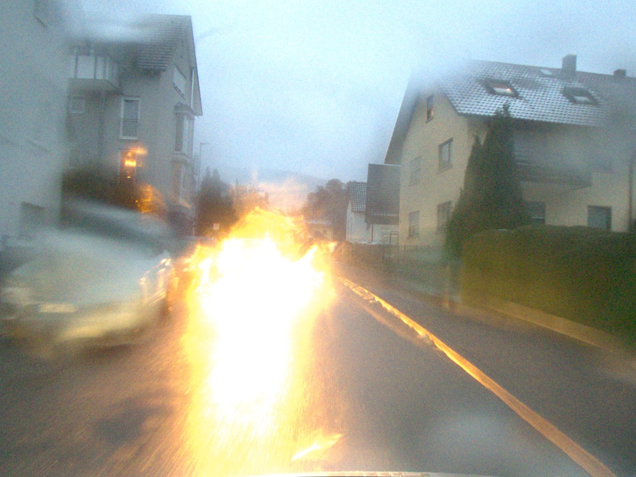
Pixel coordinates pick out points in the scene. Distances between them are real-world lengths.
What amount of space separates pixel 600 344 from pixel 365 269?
2429cm

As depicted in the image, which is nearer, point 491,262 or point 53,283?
point 53,283

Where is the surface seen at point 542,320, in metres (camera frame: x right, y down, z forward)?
(4.12, 1.44, 11.59)

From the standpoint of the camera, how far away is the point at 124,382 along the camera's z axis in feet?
22.7

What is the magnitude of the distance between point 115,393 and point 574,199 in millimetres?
25127

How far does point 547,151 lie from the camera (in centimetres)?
2829

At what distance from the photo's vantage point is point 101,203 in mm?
19535

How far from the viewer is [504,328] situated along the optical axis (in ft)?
35.7

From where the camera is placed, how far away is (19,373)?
24.4 feet

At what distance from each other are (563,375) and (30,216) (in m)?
13.8

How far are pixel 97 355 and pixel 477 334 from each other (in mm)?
5751

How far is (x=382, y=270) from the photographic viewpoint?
98.0ft

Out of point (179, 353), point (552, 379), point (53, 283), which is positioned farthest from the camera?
point (53, 283)

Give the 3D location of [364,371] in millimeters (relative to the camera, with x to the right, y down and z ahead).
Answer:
(550, 1503, 7579)

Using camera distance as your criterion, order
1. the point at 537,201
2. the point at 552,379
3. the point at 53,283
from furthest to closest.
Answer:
1. the point at 537,201
2. the point at 53,283
3. the point at 552,379

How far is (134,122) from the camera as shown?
3590cm

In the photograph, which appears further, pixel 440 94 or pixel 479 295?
pixel 440 94

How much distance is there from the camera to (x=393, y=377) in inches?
289

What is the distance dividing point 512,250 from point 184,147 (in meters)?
29.2

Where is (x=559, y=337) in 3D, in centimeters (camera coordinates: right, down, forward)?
(385, 150, 1008)

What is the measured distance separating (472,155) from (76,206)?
1338 cm

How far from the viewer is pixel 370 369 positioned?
7758 mm

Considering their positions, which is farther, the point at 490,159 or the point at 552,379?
the point at 490,159
